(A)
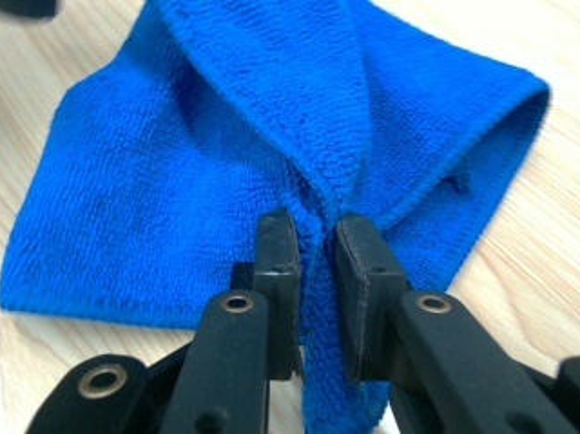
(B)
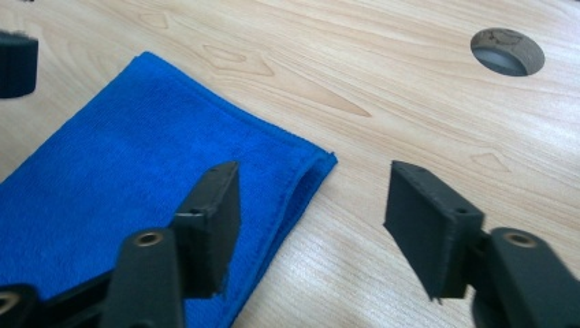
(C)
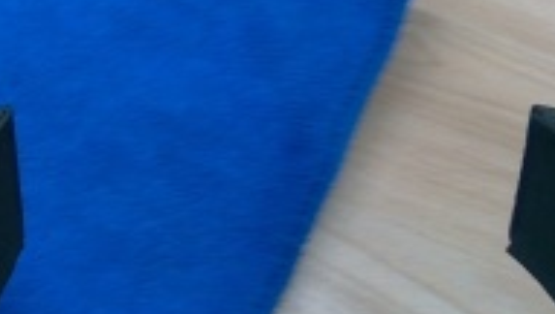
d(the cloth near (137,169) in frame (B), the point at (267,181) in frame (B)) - 7.3 cm
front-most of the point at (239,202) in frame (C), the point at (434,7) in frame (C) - the point at (239,202) in frame (C)
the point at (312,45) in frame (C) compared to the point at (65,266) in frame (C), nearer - the point at (65,266) in frame (C)
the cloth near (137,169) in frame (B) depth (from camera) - 16.4 cm
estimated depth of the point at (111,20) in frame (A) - 20.1 cm
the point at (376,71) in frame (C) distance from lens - 18.8 cm
